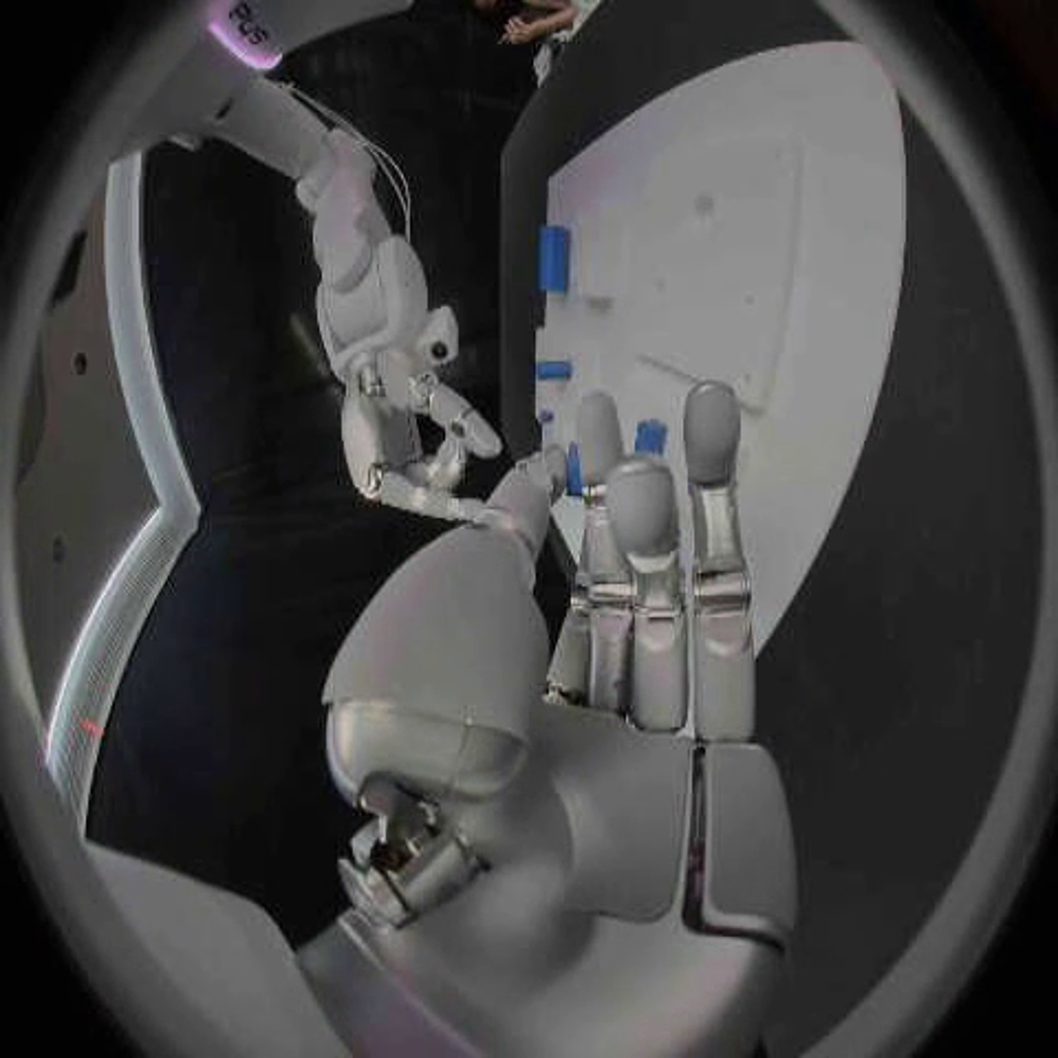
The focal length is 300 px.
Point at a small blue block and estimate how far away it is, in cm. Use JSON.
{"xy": [552, 241], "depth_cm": 25.4}
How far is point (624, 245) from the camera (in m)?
0.18
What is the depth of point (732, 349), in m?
0.12
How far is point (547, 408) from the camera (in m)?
0.36
